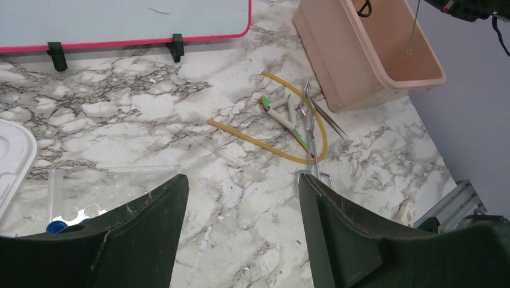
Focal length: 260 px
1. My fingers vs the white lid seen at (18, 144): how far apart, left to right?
9.6 in to the left.
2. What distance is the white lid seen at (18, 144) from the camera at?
10.7 in.
